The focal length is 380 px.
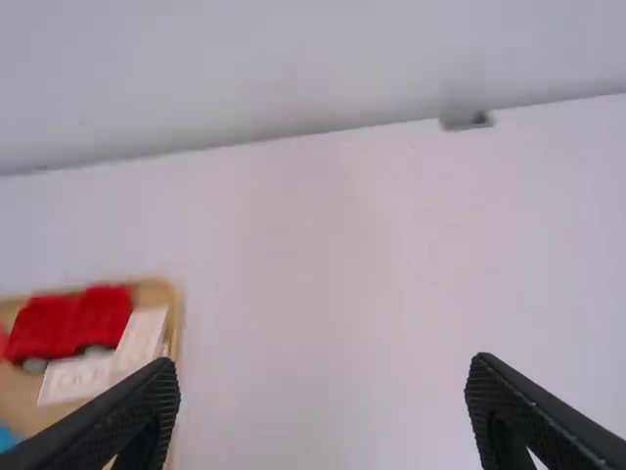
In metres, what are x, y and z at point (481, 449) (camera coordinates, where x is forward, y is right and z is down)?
(0.087, 0.037, 0.049)

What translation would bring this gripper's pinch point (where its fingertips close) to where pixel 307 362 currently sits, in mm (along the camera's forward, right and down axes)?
(217, -12, 67)

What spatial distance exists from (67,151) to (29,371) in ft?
0.95

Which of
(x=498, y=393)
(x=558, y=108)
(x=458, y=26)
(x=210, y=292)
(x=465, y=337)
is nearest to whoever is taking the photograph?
(x=498, y=393)

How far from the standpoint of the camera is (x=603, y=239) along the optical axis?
1.208ft

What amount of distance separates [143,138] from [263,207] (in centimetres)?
20.1

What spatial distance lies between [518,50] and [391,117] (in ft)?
0.55

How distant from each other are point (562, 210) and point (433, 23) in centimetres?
24.6

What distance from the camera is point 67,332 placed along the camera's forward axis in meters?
0.31

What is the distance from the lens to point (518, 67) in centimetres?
47.7

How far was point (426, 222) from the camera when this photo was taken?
39.2 centimetres

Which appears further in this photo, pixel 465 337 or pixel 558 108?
pixel 558 108

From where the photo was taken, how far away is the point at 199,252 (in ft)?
1.26

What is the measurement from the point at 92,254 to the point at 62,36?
0.22 m

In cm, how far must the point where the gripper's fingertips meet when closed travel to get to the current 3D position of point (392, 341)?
23.8

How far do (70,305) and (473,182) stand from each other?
41.4 cm

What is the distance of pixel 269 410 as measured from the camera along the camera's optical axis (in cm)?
29.1

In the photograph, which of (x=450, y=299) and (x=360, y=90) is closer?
(x=450, y=299)

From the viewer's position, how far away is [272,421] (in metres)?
0.29

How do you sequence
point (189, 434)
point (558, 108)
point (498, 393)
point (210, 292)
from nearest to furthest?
point (498, 393)
point (189, 434)
point (210, 292)
point (558, 108)

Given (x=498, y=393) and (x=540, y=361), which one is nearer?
(x=498, y=393)

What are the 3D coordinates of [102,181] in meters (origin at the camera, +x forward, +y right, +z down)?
(0.455, -0.263, -0.068)

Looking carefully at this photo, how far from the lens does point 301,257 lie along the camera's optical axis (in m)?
0.38

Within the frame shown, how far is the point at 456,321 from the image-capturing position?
0.33m

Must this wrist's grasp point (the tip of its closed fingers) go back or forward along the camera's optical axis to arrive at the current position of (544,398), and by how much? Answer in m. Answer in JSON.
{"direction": "back", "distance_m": 0.026}

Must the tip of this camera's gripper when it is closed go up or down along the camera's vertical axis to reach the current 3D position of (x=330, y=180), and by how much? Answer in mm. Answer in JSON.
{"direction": "up", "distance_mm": 100}

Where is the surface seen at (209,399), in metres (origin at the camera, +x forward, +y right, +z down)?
(0.299, -0.088, 0.126)
